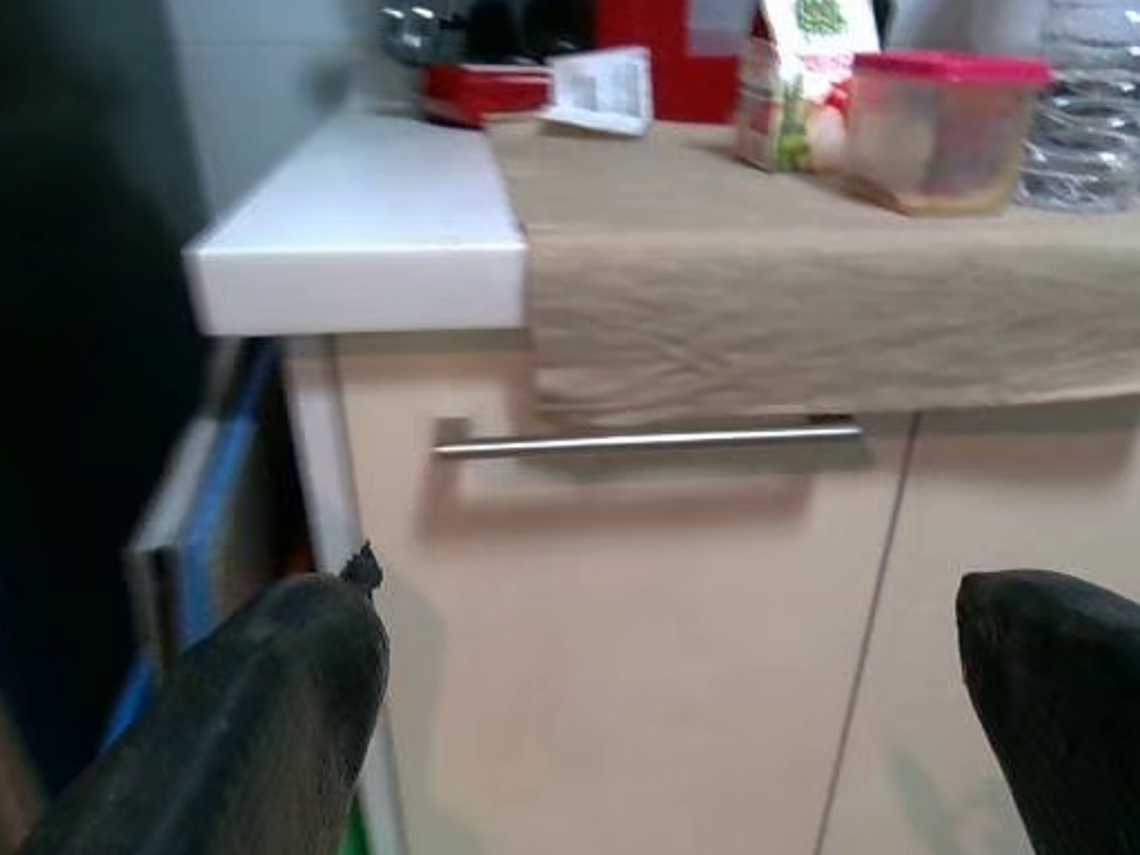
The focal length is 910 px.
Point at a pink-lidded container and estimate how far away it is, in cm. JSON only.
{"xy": [945, 128], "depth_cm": 39.9}
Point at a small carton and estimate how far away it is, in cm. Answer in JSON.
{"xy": [804, 76], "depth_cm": 49.7}
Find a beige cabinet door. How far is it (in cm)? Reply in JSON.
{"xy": [635, 709], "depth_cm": 53.2}
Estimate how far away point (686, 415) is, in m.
0.408
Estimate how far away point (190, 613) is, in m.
0.335
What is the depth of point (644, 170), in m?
0.505
